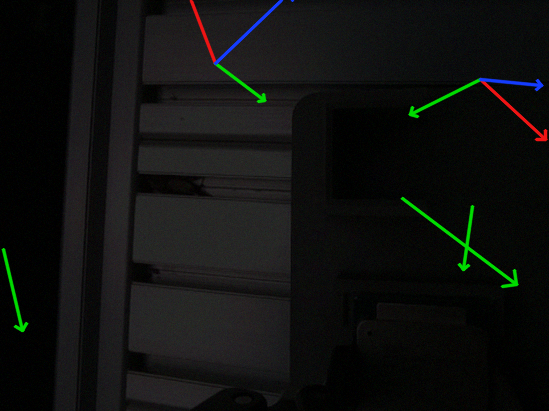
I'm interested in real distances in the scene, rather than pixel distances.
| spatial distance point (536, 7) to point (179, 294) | 17 cm |
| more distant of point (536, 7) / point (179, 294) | Point (179, 294) |
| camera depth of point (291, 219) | 17 cm |
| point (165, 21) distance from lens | 20 cm |
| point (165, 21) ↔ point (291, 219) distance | 10 cm |
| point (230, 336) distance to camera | 19 cm |
